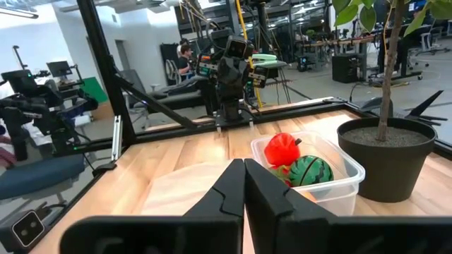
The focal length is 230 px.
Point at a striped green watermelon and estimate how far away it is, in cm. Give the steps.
Position in the image: (311, 172)
Endpoints: (288, 173), (329, 166)
Apparent size = √((329 − 288)² + (173 − 166)²) = 42 px
Physical size ≈ 5.7 cm
Depth = focal length × physical size / apparent size = 230 × 5.7 / 42 = 31.2 cm
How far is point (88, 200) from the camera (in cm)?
49.0
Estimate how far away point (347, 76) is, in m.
4.280
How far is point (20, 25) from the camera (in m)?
3.859
